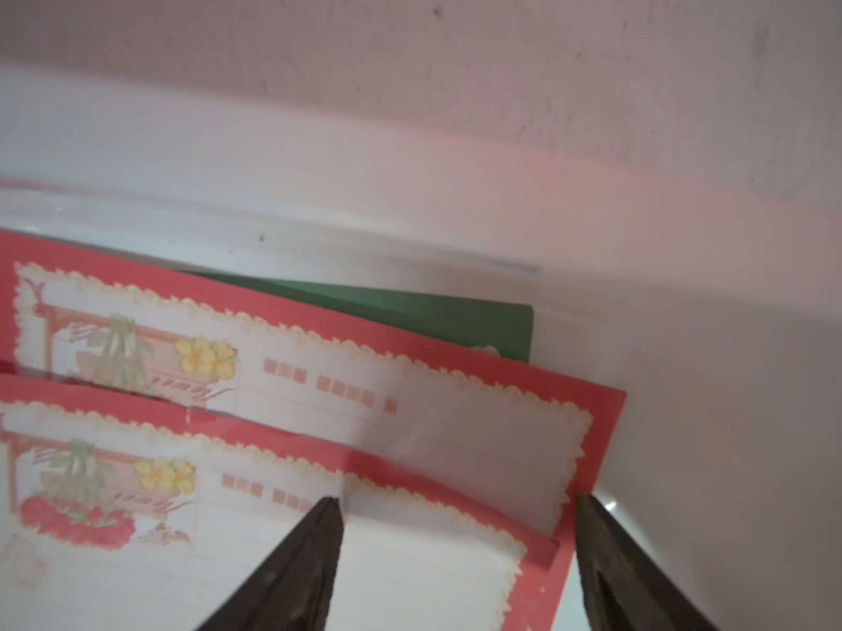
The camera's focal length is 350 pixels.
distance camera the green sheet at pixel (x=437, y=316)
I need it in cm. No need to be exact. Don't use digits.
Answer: Ten centimetres
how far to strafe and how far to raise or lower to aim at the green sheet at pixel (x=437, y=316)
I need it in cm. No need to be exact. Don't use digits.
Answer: Left by one centimetre; up by four centimetres
